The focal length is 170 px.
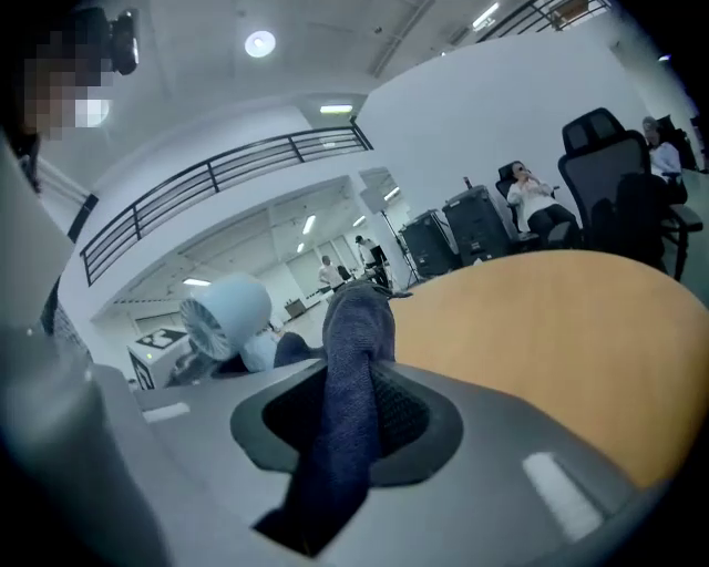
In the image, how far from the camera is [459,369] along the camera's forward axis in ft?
0.816

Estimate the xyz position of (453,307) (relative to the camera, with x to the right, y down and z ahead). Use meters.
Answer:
(0.285, 0.075, 0.432)

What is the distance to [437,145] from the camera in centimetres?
186.2

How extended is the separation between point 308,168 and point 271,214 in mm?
1131

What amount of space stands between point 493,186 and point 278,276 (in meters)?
5.260

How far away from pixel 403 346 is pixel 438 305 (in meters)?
0.187

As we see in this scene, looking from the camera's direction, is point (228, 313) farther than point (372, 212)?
No

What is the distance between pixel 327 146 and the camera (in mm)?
2577

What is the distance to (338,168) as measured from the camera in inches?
96.93

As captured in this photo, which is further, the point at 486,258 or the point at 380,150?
the point at 380,150

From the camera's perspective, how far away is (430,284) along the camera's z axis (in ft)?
2.208

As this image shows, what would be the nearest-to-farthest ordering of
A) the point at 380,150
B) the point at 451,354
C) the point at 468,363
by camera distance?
1. the point at 468,363
2. the point at 451,354
3. the point at 380,150

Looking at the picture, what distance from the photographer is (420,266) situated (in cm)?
244.5

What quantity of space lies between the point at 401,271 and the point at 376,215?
1058 millimetres

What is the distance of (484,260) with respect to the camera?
1634 mm

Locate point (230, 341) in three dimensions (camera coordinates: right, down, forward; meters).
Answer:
(-0.089, 0.044, 0.102)

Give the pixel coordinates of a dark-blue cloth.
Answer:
(358, 354)

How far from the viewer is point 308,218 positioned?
359.2 centimetres
